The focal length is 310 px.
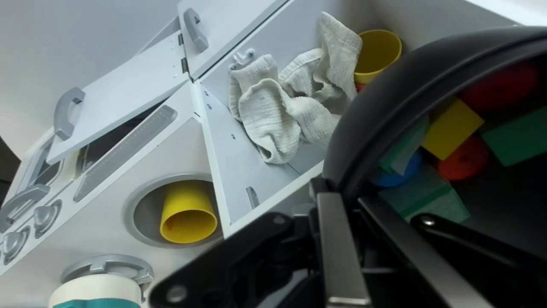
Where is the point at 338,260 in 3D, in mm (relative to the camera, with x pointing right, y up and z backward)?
(18, -30, -89)

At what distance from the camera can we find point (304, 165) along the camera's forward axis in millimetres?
559

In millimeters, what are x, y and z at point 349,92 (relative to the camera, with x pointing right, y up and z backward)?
(104, 88, -437)

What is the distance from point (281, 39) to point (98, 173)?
0.30 meters

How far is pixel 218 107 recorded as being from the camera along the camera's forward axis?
424 mm

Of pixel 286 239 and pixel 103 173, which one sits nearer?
pixel 286 239

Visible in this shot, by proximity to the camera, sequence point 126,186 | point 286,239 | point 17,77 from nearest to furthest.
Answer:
1. point 286,239
2. point 126,186
3. point 17,77

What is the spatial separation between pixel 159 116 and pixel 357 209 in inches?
13.37

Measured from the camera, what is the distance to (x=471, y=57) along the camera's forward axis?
4.11 inches

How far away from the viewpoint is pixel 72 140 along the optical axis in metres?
0.45

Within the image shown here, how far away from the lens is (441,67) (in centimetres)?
11.0

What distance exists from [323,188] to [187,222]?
1.199 ft

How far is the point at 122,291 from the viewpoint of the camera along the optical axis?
0.44 metres

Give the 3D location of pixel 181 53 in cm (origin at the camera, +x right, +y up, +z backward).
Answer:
(-14.4, 15.7, -48.5)

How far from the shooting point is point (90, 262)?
0.45 m

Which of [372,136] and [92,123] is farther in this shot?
[92,123]

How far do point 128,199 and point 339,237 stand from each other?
37.2cm

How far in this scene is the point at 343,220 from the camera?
109mm

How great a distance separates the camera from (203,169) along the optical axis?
0.41m

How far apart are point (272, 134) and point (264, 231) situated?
0.35 metres

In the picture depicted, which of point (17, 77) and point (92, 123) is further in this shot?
point (17, 77)

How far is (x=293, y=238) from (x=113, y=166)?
0.36 meters

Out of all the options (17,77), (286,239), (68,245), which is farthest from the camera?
(17,77)
